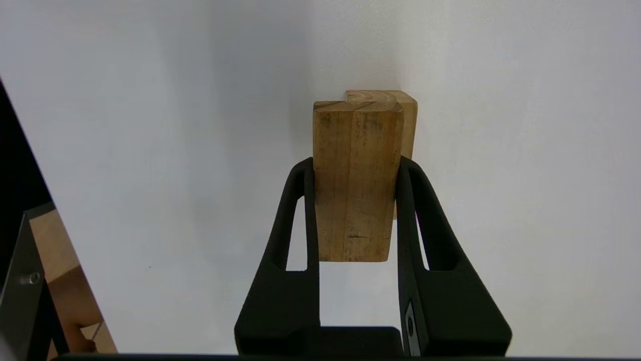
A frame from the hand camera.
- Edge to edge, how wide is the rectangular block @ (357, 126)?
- 3.3cm
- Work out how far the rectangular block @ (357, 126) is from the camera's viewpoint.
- 12.4cm
